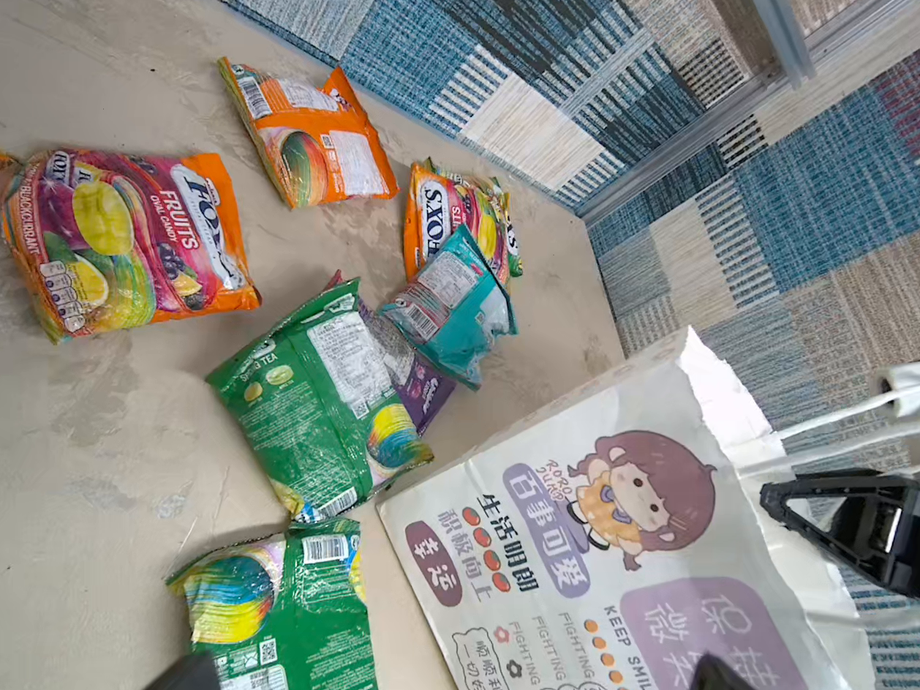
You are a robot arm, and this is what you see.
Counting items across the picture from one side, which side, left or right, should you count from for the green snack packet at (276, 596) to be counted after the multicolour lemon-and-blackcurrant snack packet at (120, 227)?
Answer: Left.
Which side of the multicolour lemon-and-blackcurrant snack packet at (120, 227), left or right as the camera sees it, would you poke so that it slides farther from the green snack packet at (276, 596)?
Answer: Right.
